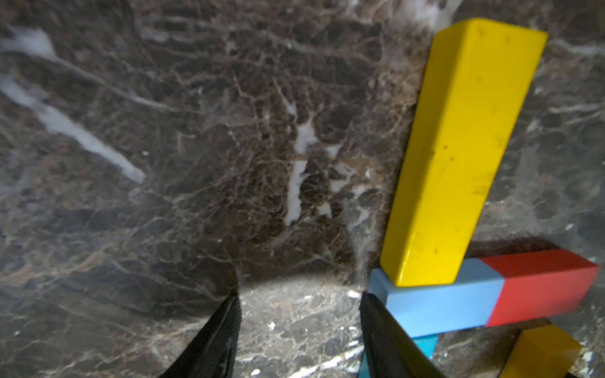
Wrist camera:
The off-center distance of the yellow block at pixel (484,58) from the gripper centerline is 6 centimetres to the right.
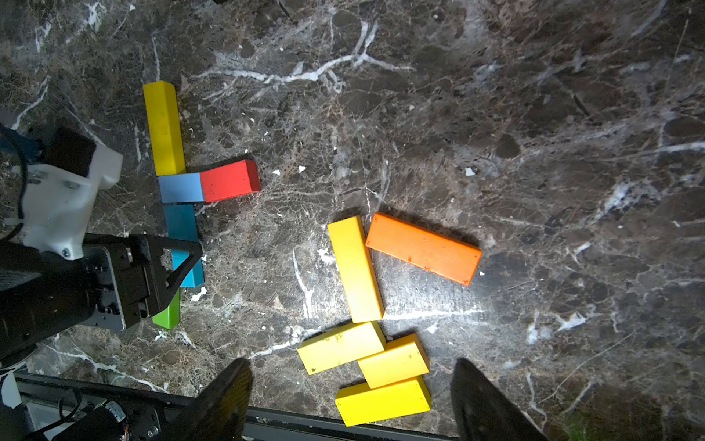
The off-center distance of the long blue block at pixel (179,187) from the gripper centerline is 18 centimetres to the left.
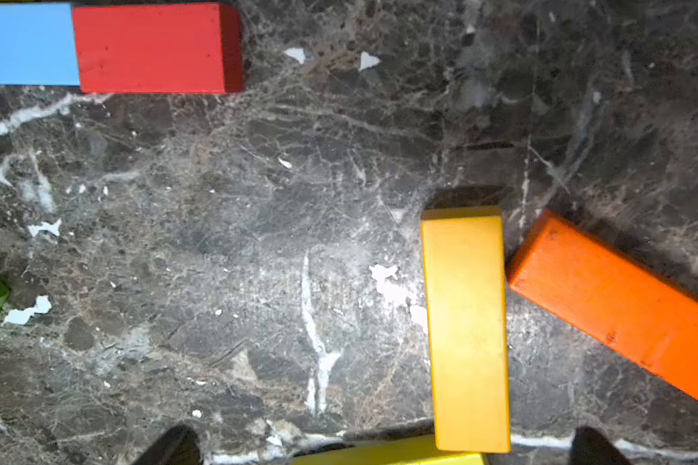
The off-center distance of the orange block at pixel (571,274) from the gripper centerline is 7 centimetres to the right.
